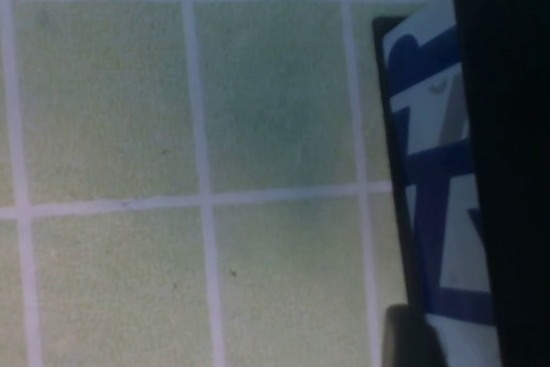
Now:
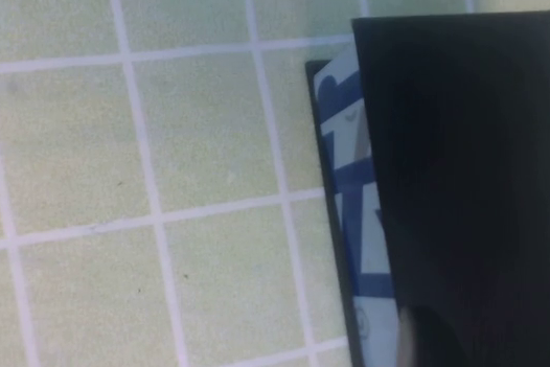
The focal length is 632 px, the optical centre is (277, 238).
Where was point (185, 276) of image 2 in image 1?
[233, 274]
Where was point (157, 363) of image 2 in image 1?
out of view
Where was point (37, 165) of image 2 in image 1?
[63, 119]
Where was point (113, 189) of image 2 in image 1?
[154, 158]
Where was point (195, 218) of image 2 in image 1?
[251, 203]
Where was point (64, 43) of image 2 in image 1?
out of view
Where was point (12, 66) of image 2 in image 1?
out of view
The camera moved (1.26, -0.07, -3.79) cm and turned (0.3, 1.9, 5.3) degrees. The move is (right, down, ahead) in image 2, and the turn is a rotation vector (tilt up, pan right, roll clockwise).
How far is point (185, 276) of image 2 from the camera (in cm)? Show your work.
Match in image 1: (233, 274)
Lens distortion: small
With the camera's turn undone = (233, 274) rotated by (-0.3, -1.9, -5.3) degrees = (216, 282)
Disparity in x = 216 − 185 = 31 px
Pixels from centre = 216 − 277 = -61 px
Depth = (focal length × move right − pixels from centre × move ahead) ÷ disparity = (632 × 1.26 − (-61) × (-3.79)) ÷ 31 = (796.32 − 231.19) ÷ 31 = 565.13 ÷ 31 = 18.2 cm
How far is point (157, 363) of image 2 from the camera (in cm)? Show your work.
Match in image 1: out of view, so can't triangulate
Depth by eye ≈ 18.6 cm
